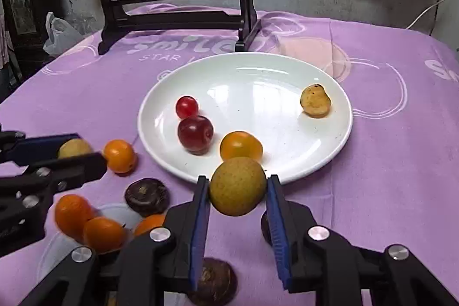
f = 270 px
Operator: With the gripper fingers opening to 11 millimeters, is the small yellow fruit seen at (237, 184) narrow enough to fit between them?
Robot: No
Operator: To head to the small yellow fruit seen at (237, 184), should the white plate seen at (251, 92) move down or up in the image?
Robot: Down
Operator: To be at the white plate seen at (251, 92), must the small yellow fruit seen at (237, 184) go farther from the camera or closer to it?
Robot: Farther
